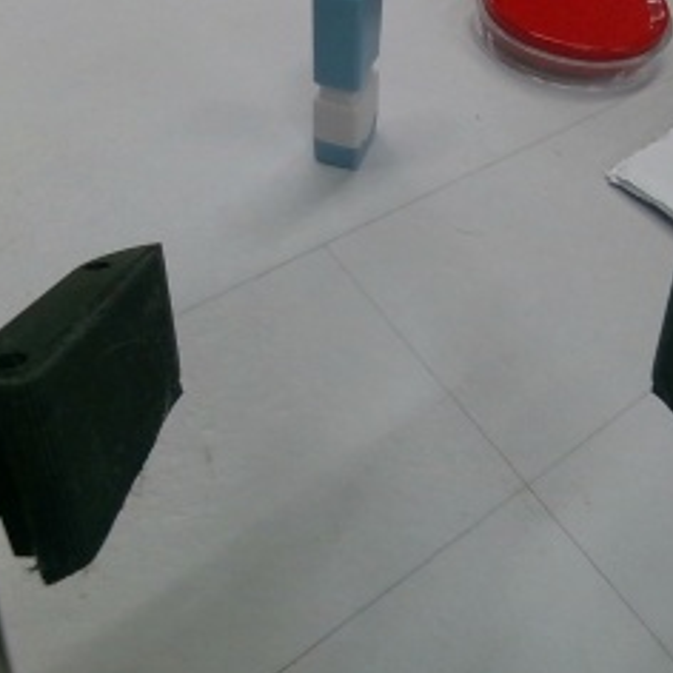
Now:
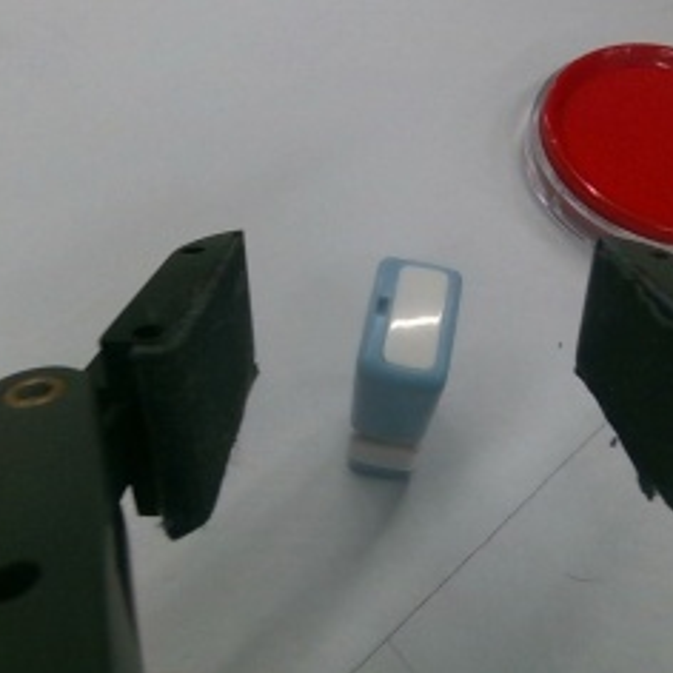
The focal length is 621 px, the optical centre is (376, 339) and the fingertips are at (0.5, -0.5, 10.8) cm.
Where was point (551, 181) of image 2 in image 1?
[485, 18]
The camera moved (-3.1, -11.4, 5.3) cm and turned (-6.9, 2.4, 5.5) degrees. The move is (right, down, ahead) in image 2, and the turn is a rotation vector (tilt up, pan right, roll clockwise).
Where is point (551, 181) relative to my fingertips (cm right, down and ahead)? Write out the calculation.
In image 1: (485, 18)
Lens distortion: small
Corrected for the turn = (485, 18) rotated by (6.9, -2.4, -5.5) degrees = (428, -90)
Disparity in y = -90 − 181 = -271 px
Pixels from centre = -90 − 339 = -429 px
Depth = (focal length × move down − pixels from centre × move ahead) ÷ disparity = (621 × (-11.4) − (-429) × 5.3) ÷ (-271) = (-7079.4 − (-2273.7)) ÷ (-271) = -4805.7 ÷ (-271) = 17.7 cm
Right of the camera = (x − centre x) × depth ÷ focal length = (551 − 376) × 17.7 ÷ 621 = 5.0 cm
Down from the camera = (y − centre y) × depth ÷ focal length = (181 − 339) × 17.7 ÷ 621 = -4.5 cm
From the fingertips = (right, down, depth) − fingertips = (5.0, -4.5, 17.7) − (0.5, -0.5, 10.8) = (4.5, -4.0, 6.9) cm
Between the fingers? no
